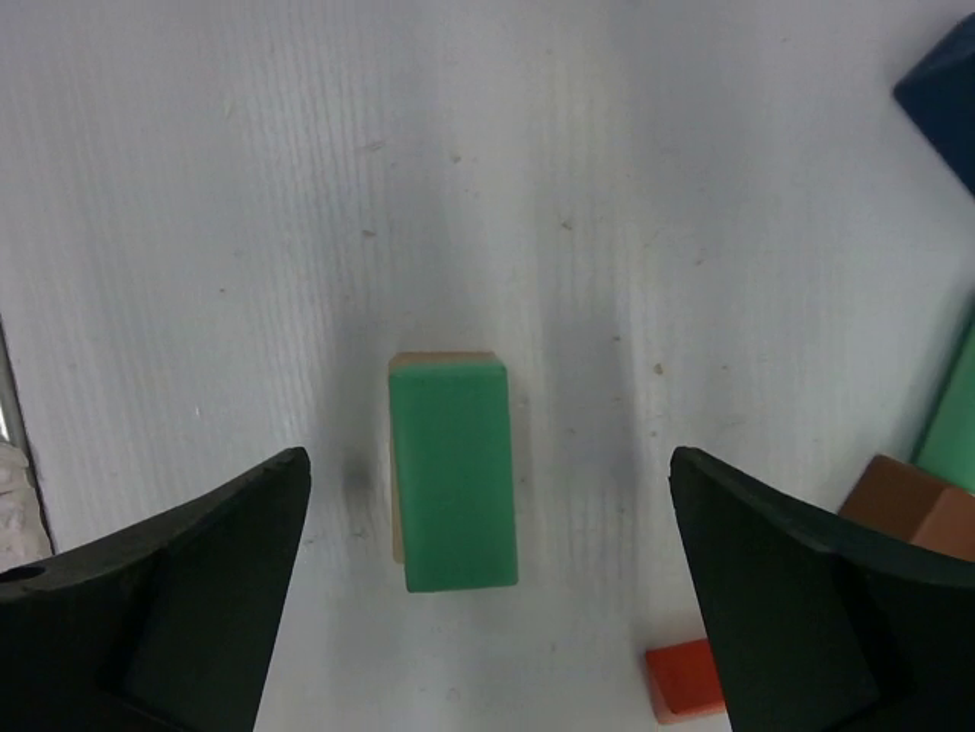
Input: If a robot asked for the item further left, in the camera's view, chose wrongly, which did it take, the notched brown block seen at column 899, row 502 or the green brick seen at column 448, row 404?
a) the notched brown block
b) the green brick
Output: a
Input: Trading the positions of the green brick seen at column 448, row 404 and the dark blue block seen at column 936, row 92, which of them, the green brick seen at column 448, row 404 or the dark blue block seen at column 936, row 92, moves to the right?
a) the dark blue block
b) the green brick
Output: b
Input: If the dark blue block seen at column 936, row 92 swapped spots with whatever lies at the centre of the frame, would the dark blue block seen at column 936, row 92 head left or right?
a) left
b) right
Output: a
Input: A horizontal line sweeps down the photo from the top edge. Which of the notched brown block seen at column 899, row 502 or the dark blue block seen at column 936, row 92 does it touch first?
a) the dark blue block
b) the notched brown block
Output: a
